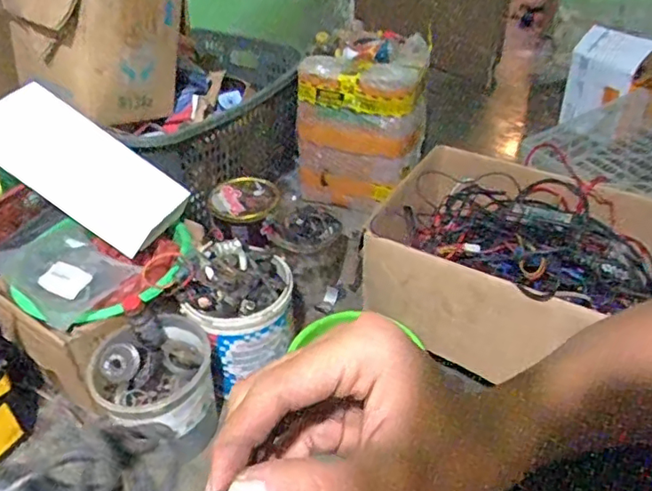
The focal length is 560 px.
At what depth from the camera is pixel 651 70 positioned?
1.49 metres

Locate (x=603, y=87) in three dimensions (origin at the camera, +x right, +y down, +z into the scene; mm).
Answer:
(749, -426, 1493)

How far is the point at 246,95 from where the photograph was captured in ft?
4.23

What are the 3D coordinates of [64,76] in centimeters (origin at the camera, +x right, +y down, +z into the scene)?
(-49.3, -31.7, 102.6)

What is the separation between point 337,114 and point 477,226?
0.45m

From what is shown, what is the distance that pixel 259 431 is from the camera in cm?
19.9

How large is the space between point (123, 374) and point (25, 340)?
0.605ft

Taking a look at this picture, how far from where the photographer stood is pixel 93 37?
3.118 ft

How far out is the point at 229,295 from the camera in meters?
0.85

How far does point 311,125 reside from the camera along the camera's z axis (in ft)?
4.19

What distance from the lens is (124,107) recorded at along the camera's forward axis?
1.04m

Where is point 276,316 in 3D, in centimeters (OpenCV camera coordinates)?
(-7.5, 10.7, 85.4)

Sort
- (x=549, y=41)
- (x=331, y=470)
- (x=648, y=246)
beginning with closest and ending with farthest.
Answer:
(x=331, y=470), (x=648, y=246), (x=549, y=41)

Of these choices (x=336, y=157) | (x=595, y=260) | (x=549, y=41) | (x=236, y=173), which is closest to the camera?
(x=595, y=260)

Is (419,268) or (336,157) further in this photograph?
(336,157)

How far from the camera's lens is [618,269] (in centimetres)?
89.6

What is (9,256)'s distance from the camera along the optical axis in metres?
0.89

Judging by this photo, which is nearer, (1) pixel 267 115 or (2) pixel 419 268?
(2) pixel 419 268

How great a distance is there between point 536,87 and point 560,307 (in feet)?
3.56

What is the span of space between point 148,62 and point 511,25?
1786 millimetres

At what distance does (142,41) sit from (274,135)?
0.40 metres

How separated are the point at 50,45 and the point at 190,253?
47.0cm

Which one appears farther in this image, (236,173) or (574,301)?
(236,173)
